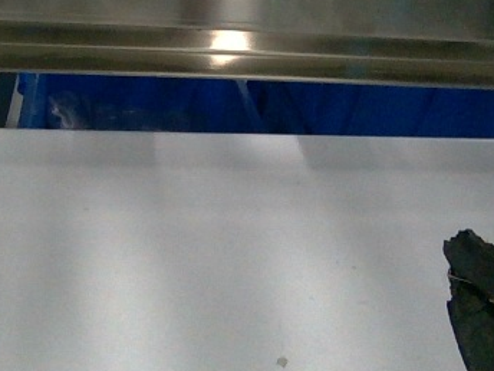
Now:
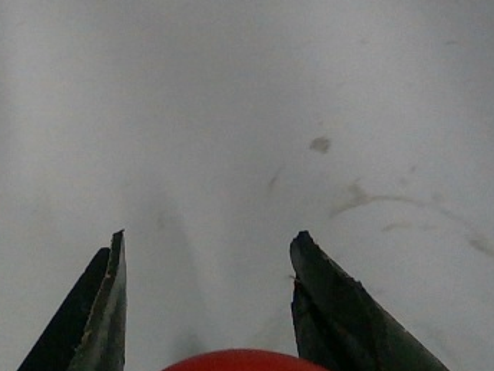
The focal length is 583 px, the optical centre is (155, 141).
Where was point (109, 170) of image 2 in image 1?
[166, 367]
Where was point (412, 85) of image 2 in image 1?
[338, 328]
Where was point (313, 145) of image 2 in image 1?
[278, 362]
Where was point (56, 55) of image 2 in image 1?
[137, 293]
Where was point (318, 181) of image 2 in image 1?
out of view
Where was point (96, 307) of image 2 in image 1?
on the gripper
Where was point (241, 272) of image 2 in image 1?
out of view
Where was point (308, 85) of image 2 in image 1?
[277, 324]
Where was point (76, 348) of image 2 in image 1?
on the gripper
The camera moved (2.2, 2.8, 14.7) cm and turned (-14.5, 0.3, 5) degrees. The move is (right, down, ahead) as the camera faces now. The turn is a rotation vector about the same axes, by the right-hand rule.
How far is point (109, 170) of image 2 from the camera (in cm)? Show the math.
In image 1: (166, 367)
Lens distortion: small
Without the rotation = (166, 367) rotated by (14.5, -0.3, -5) degrees = (175, 208)
Shift in x = 175 - 109 = 66 px
Pixels from centre = 175 - 155 = 20 px
Depth = (focal length * move right - pixels from centre * move ahead) / shift = (583 * 2.2 - 20 * 14.7) / 66 = (1282.6 - 294) / 66 = 988.6 / 66 = 15.0 cm
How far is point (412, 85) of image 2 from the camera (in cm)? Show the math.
In image 1: (338, 328)
Lens distortion: small
Without the rotation = (338, 328) rotated by (14.5, -0.3, -5) degrees = (335, 159)
Shift in x = 335 - 412 = -77 px
Pixels from centre = 335 - 155 = 180 px
Depth = (focal length * move right - pixels from centre * move ahead) / shift = (583 * 2.2 - 180 * 14.7) / (-77) = (1282.6 - 2646) / (-77) = -1363.4 / (-77) = 17.7 cm
